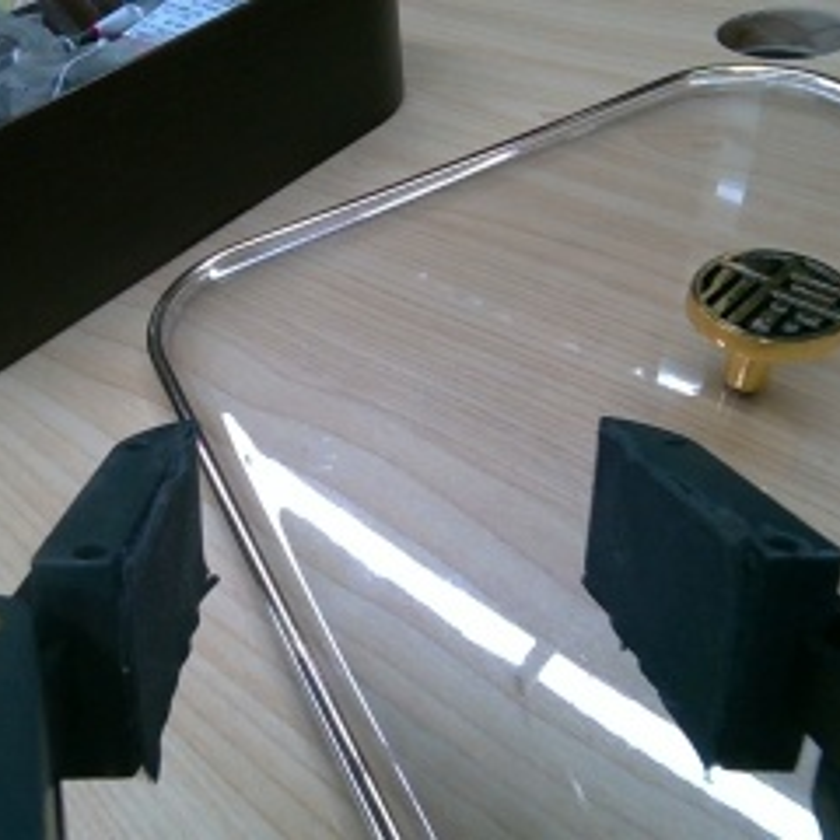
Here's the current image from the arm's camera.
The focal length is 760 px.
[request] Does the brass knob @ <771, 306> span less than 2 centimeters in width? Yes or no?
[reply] No.
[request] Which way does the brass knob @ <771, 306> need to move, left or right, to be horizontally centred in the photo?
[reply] Left.
